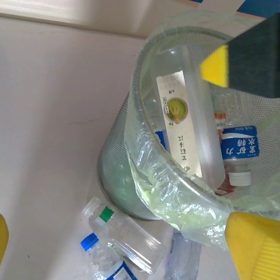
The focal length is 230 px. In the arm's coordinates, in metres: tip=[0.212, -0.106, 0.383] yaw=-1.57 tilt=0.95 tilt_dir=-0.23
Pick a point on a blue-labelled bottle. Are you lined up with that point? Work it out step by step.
Blue-labelled bottle: pixel (239, 146)
Where the gripper would land if it went straight down: (54, 247)
Gap right in the picture ≈ 0.237 m
Gap up in the picture ≈ 0.129 m
Picture right, in the arm's axes = (cos(yaw), sin(yaw)) = (cos(-1.57), sin(-1.57)) = (0.001, -1.000)
Picture up, in the arm's axes = (-sin(yaw), cos(yaw)) = (1.000, 0.001)
Move = gap right × picture right + gap up × picture up = 0.237 × (0.001, -1.000) + 0.129 × (1.000, 0.001) = (0.129, -0.237) m
New position = tip + move = (0.212, -0.106) + (0.129, -0.237) = (0.341, -0.343) m
Length of the move = √(0.129² + (-0.237)²) = 0.270 m
Lined up (within 0.02 m)? 0.270 ≥ 0.02, so no
